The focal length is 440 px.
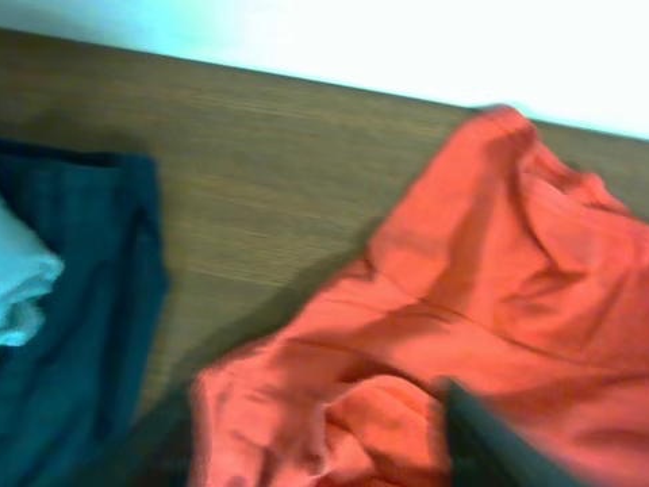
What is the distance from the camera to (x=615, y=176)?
319 mm

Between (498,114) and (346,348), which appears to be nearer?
(346,348)

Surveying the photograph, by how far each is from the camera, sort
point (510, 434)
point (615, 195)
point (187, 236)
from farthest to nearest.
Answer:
point (615, 195), point (187, 236), point (510, 434)

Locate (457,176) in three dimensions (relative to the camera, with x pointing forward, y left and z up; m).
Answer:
(0.308, -0.093, 0.047)

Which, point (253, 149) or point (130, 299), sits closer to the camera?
point (130, 299)

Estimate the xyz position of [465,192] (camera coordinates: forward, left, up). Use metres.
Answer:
(0.306, -0.098, 0.035)

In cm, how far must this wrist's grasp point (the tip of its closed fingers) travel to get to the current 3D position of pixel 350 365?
18.9

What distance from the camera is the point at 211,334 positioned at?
0.283 meters

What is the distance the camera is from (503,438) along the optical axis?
6.6 cm

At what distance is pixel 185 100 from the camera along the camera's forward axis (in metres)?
0.307

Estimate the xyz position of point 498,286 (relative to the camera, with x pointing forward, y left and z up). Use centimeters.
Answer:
(29.3, -11.6, -2.8)

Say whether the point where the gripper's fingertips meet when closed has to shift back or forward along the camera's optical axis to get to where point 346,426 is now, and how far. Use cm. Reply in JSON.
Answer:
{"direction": "forward", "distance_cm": 17.2}

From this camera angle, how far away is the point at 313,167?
0.305 metres

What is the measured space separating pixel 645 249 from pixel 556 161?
0.085 meters

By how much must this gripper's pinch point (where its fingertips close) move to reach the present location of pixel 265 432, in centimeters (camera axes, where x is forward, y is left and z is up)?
(17.5, 3.5, -8.2)

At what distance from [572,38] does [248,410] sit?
1.098ft

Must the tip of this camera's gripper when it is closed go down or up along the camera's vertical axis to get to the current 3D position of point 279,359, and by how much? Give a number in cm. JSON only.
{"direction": "down", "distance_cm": 3.8}

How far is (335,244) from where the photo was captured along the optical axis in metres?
0.298

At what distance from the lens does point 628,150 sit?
32.3 cm

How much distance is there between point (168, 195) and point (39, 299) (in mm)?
99

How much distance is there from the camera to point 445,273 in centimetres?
29.4

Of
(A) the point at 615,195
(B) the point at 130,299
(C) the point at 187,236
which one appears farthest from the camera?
(A) the point at 615,195

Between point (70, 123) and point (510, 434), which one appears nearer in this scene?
point (510, 434)

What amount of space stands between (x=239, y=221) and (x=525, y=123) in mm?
209

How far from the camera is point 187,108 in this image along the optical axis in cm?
30.6

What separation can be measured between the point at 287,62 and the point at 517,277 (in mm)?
219

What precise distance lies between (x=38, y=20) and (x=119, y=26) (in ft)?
0.184
